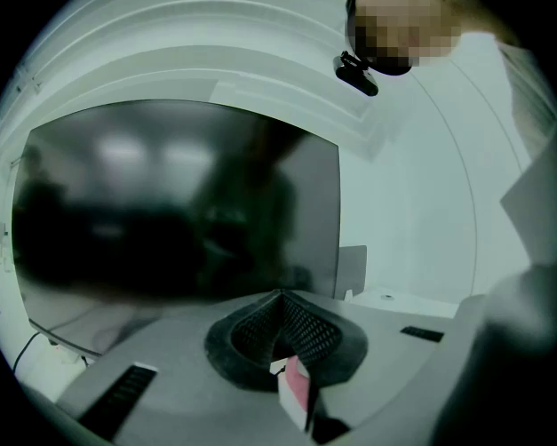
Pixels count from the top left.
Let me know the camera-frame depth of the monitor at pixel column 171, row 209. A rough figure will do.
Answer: 0.11m.
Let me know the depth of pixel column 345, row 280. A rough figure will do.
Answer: 0.56m.
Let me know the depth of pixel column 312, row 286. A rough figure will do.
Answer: 0.18m.
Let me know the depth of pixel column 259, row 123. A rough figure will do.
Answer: 0.15m.
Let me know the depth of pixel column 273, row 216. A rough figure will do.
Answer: 0.16m.
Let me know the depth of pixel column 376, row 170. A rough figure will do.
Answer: 0.72m.
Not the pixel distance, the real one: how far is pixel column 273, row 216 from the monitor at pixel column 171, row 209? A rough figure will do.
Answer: 0.11m.
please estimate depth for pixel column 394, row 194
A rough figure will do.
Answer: 0.63m.
